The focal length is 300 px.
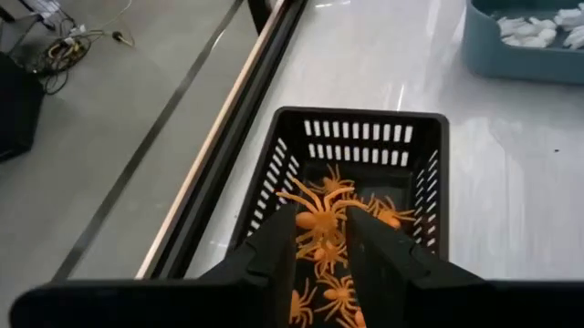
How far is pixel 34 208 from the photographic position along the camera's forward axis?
56.78 inches

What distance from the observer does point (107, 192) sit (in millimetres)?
1386

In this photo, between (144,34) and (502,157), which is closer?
(502,157)

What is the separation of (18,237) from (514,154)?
1.883m

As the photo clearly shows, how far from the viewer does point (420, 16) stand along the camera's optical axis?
30.2 cm

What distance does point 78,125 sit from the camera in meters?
1.705

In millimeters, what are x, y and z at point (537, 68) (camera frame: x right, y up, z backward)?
(181, 73, -217)

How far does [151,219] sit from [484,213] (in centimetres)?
130.1

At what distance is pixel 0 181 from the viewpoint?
1593 mm

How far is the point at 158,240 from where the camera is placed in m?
0.226

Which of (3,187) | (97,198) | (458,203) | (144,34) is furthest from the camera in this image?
(144,34)

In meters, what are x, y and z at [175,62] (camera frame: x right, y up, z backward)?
(-0.730, 0.641, -1.802)

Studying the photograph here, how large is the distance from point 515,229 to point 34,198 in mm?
1949

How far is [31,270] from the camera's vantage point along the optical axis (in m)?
1.256

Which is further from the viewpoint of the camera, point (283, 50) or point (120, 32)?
point (120, 32)

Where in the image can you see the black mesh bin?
(366, 145)

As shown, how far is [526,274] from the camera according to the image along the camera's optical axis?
0.170 meters

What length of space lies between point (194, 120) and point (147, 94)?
442mm
